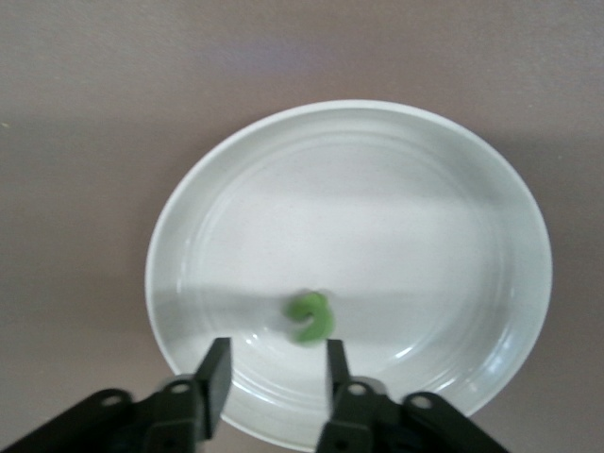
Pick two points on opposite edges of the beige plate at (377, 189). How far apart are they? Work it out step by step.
Physical size ~ 19.3 cm
Opposite edges: (149, 315), (544, 223)
Size in pixels = sqrt((544 - 149)**2 + (315 - 223)**2) = 406 px
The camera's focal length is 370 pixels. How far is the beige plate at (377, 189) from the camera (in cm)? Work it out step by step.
Distance = focal length * physical size / size in pixels = 370 * 19.3 / 406 = 17.6 cm
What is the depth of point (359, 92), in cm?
17.0
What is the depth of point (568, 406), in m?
0.23
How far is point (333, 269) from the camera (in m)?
0.20
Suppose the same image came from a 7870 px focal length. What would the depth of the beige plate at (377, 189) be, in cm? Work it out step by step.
Distance = focal length * physical size / size in pixels = 7870 * 19.3 / 406 = 374.1 cm
